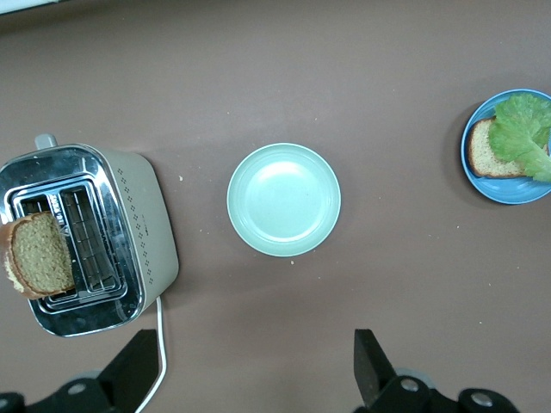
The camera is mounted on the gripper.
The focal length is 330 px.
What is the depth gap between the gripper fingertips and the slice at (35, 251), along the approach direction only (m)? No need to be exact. 0.24 m
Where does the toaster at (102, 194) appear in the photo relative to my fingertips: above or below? above
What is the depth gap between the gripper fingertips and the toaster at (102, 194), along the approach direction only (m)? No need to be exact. 0.26 m
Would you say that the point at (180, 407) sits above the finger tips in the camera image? no
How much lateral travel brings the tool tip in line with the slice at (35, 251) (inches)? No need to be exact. 11 in left
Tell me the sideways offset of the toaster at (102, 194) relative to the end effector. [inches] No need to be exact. 8 in left
